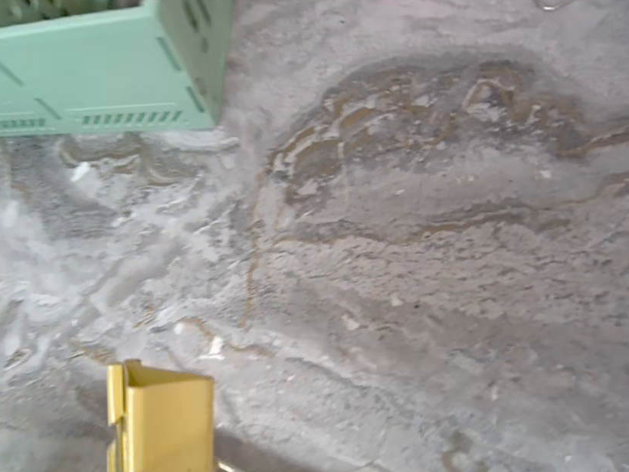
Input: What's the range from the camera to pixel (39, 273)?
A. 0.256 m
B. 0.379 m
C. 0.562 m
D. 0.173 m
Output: A
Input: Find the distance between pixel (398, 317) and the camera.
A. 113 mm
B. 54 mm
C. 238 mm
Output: C
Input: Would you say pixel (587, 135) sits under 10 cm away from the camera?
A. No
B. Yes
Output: A
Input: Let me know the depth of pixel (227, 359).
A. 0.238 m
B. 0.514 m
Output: A
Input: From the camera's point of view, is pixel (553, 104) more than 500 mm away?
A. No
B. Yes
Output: A
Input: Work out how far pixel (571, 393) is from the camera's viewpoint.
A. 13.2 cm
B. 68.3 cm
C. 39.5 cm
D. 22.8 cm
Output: D
